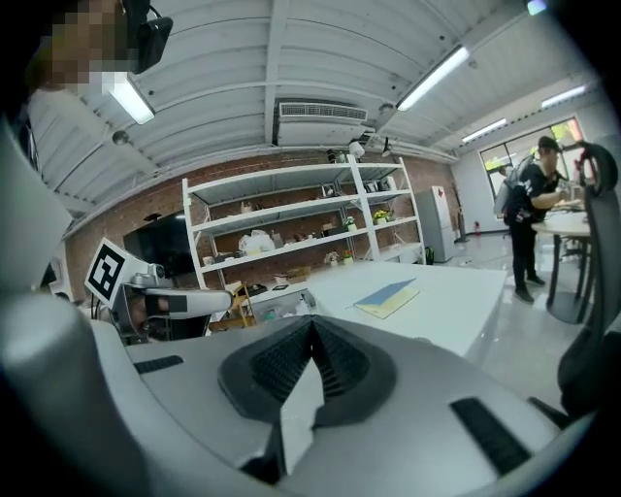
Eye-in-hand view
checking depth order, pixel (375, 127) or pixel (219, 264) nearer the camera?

Closer: pixel (219, 264)

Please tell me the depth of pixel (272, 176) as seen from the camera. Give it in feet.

Pixel (272, 176) sits about 5.1 ft away.

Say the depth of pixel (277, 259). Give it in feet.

Depth: 6.9 ft.

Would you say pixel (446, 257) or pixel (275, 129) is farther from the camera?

Probably pixel (446, 257).

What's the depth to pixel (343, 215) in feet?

Its depth is about 7.6 ft.

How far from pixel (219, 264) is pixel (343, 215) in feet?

Approximately 6.1 ft.

